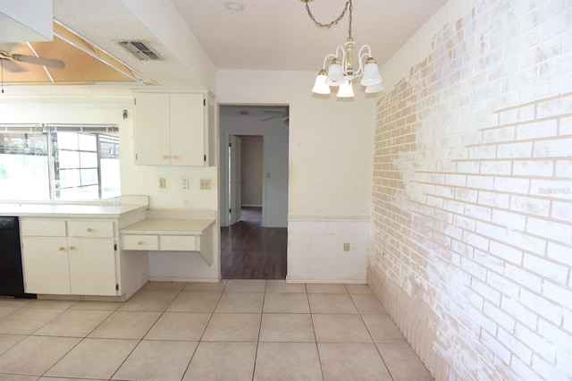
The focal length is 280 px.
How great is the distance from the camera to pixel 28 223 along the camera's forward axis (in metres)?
2.69

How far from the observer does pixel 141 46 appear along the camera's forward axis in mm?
1856

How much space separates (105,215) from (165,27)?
5.89 feet

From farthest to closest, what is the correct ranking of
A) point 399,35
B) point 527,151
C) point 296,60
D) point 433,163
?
point 296,60 → point 399,35 → point 433,163 → point 527,151

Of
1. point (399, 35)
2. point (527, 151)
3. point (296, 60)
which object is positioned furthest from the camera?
point (296, 60)

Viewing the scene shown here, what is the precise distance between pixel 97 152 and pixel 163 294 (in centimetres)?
188

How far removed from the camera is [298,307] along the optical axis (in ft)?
9.11

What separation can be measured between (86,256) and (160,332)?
1121 mm

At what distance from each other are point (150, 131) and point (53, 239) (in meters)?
1.39

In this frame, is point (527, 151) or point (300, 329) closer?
point (527, 151)

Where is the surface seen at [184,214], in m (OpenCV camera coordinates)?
(-1.18, 0.28, 3.25)

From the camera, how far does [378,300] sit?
9.59ft

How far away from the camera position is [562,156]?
3.42 ft

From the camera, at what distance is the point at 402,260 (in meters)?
2.38

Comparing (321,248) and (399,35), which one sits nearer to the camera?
(399,35)

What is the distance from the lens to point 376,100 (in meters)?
3.16

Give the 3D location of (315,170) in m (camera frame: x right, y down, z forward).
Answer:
(0.35, -0.24, 3.27)

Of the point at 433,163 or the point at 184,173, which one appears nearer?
the point at 433,163

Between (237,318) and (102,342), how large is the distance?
1.06 meters

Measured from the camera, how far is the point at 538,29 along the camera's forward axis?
1.15 m

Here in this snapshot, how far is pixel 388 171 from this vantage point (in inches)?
109

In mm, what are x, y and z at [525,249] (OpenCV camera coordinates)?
(1026, 251, 1192)

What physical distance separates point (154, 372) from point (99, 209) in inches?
70.4
